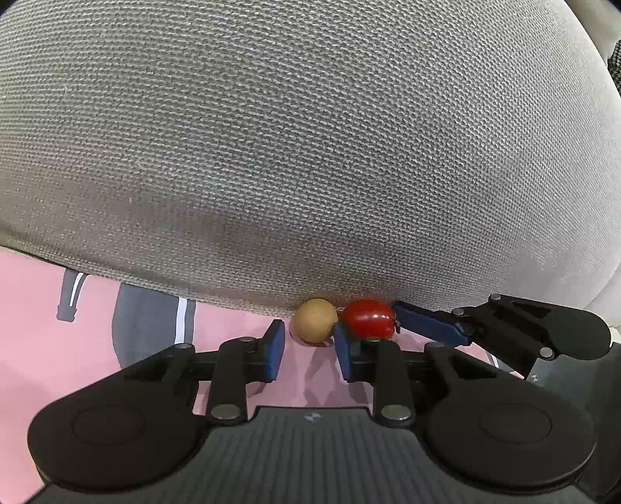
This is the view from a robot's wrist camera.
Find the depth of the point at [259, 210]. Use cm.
12.4cm
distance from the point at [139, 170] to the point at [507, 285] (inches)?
9.8in
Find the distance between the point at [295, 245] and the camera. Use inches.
5.5in
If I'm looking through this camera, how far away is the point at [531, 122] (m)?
0.111m
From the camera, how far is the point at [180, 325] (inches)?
5.3in
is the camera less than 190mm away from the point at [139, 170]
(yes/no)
Yes
